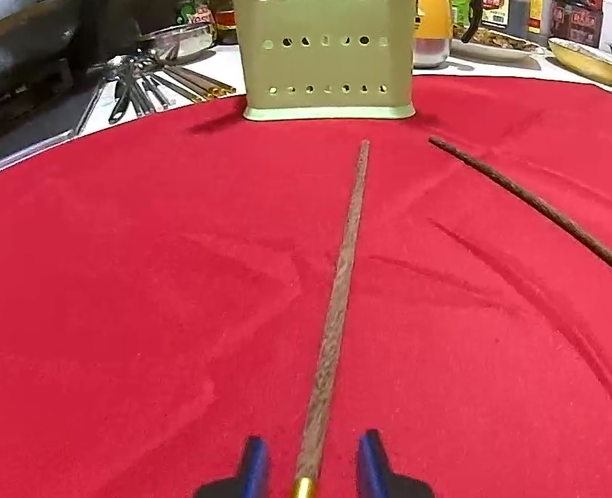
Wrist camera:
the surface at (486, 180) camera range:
25 cm
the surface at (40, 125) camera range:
43 cm
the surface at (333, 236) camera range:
21 cm
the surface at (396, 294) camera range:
17 cm
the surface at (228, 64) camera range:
58 cm
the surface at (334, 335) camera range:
16 cm
